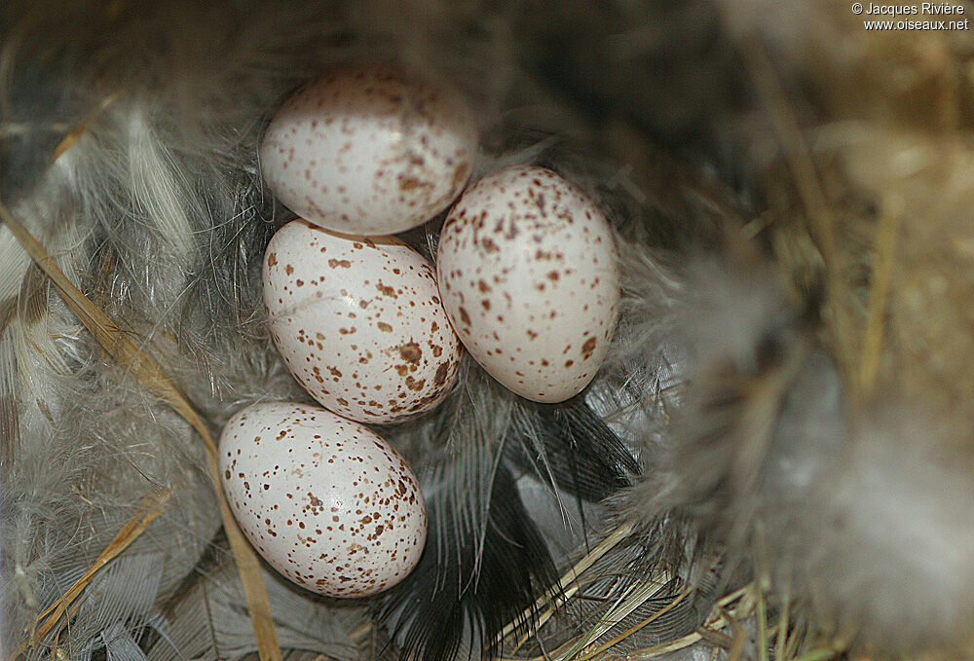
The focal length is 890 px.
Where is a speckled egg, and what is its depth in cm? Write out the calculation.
Position in the image: (530, 280)
Edges: (506, 169), (557, 401)
Apparent size = √((557 − 506)² + (401 − 169)²) = 238 px
Real size ≈ 1.9 cm
Depth = focal length × real size / apparent size = 890 × 1.9 / 238 = 7.1 cm
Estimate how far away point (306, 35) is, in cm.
6.6
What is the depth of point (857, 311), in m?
0.064
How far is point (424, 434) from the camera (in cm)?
8.4
